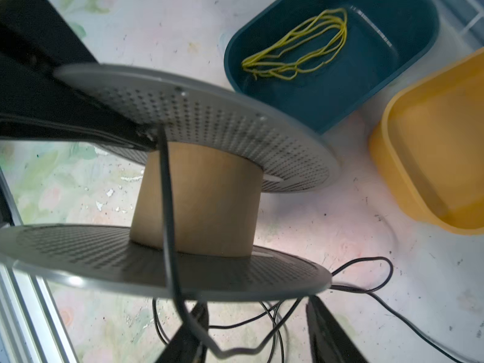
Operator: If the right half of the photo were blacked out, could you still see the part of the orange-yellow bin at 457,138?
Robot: No.
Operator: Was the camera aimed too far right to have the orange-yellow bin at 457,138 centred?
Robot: No.
